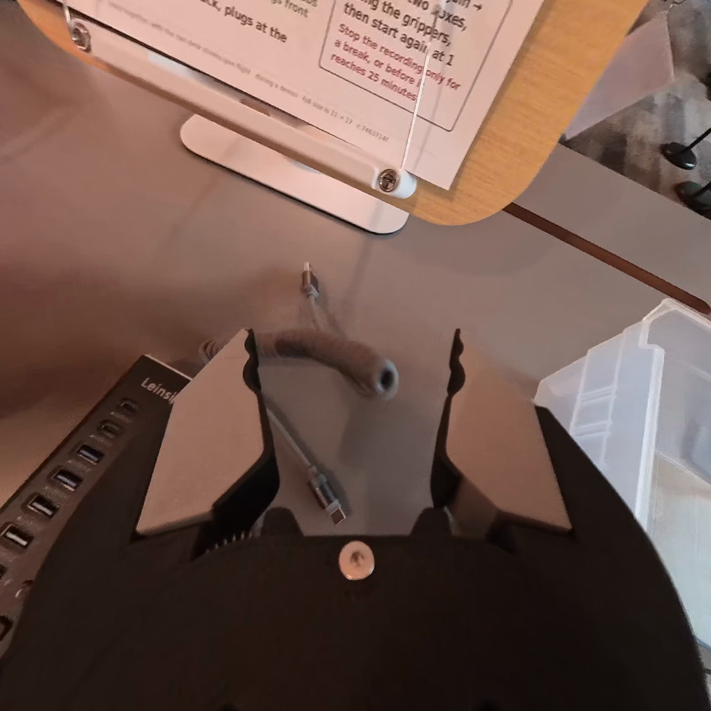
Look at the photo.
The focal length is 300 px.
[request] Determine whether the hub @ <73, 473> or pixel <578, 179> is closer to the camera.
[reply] The hub @ <73, 473>
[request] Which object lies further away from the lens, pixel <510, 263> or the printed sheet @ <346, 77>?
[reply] Pixel <510, 263>
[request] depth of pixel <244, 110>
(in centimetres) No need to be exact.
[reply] About 17 cm
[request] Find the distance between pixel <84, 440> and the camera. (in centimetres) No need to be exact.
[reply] About 16 cm
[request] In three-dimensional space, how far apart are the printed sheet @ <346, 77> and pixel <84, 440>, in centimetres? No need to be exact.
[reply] About 24 cm
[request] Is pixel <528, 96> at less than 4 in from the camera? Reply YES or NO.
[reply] NO
